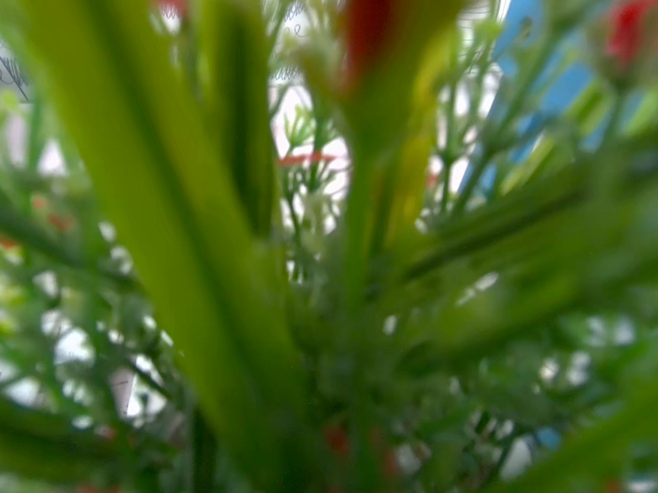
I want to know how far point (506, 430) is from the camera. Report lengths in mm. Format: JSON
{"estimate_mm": 111}
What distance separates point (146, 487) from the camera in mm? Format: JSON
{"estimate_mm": 99}
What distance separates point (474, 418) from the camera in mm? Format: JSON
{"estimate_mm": 114}
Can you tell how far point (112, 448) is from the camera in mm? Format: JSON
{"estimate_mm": 100}
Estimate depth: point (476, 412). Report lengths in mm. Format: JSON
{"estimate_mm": 115}
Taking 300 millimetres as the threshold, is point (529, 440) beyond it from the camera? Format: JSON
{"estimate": false}
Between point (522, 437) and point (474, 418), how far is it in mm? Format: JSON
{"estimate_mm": 17}
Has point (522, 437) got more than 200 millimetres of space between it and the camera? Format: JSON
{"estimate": false}
